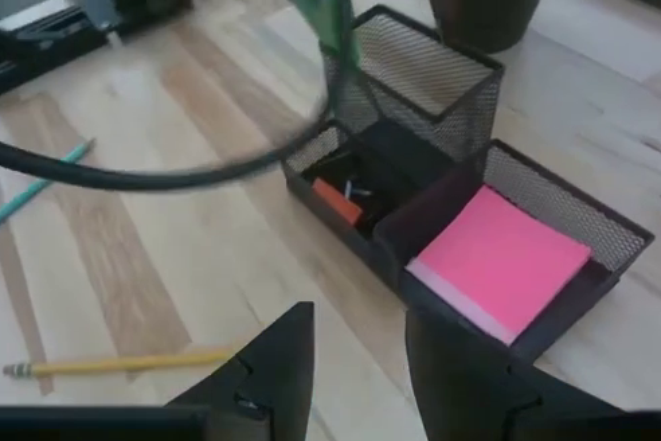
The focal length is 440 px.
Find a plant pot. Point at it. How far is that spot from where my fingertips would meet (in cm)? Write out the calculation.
Where the fingertips would meet: at (362, 318), depth ~ 10.9 cm
Plant pot: at (481, 23), depth ~ 36.9 cm
Ahead = object depth - fingertip depth = 36.9 - 10.9 = 26.0 cm
Right of the fingertips ~ 12.7 cm
Down from the fingertips ~ -20.6 cm
Distance = sqrt(ahead**2 + right**2 + down**2) = sqrt(26.0**2 + 12.7**2 + (-20.6)**2) = 35.5 cm
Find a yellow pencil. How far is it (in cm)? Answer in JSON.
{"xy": [18, 370], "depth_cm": 29.1}
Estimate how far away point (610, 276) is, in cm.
23.6
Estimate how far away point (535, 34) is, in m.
0.400
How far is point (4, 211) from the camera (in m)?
0.375
